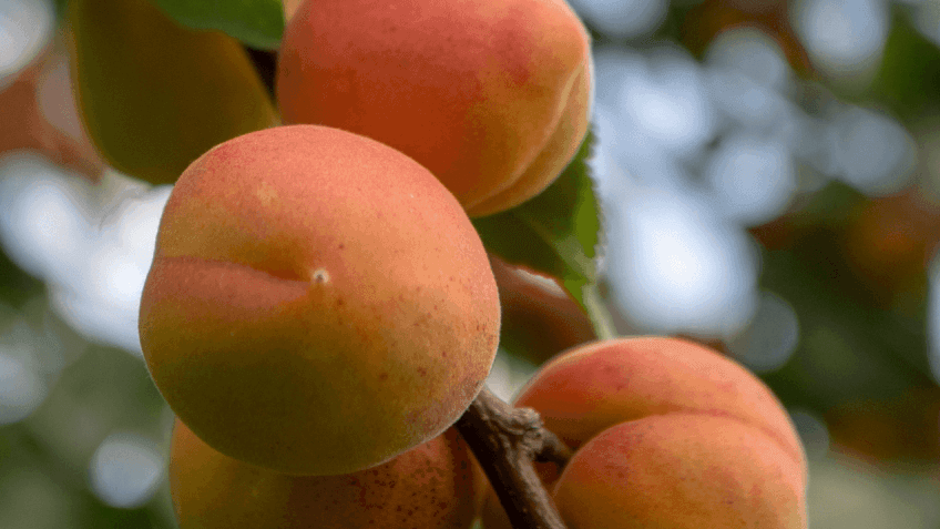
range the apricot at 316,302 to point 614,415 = 82 mm
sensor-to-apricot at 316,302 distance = 243 mm
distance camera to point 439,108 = 285 mm
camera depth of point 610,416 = 308 mm
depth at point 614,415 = 308 mm
